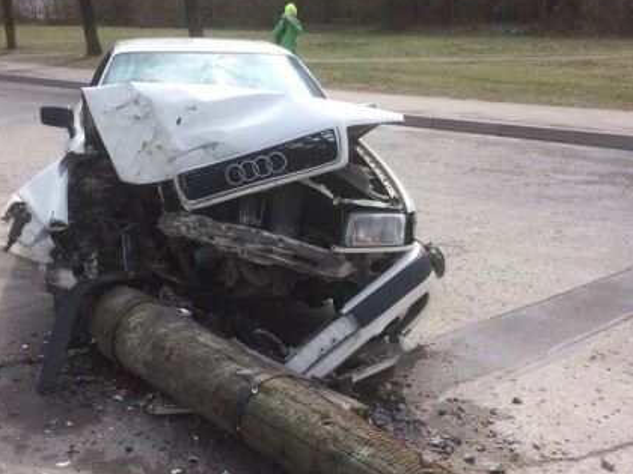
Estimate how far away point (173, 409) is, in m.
4.590
